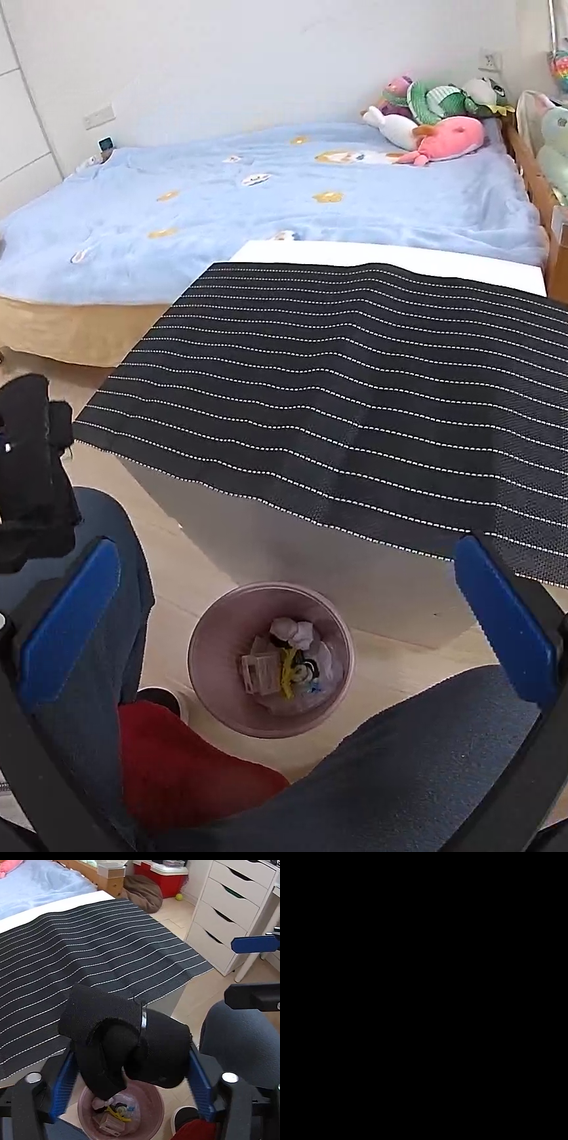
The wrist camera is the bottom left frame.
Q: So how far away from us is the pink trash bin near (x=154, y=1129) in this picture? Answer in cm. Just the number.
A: 41.0
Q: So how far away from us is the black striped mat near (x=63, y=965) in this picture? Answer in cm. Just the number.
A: 29.3
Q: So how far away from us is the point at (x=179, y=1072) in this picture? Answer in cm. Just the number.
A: 9.5
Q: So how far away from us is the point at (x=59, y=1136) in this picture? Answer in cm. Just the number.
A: 19.3
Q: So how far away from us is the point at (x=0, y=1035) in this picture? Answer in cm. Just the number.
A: 20.7
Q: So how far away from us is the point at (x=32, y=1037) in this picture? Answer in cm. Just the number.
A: 21.6
